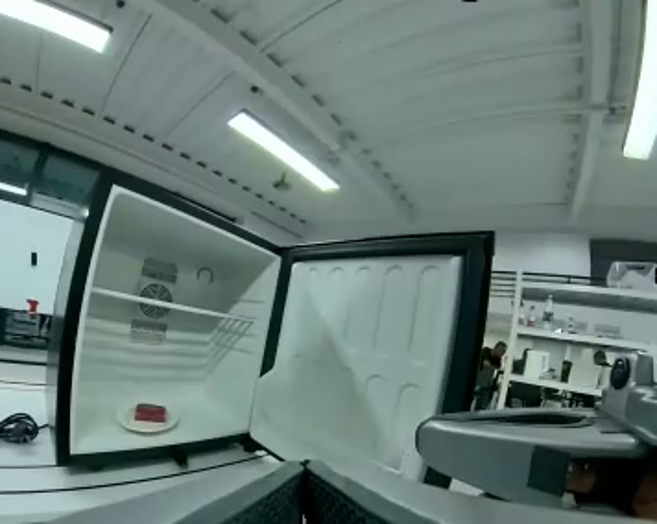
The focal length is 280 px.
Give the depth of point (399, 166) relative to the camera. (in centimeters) 301 centimeters
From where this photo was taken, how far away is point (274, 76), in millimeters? 1934 millimeters
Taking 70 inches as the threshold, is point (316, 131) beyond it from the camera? yes
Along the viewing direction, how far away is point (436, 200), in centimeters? 348 centimeters
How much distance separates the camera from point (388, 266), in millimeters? 468 millimeters
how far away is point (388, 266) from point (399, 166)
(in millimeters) 2823 millimeters
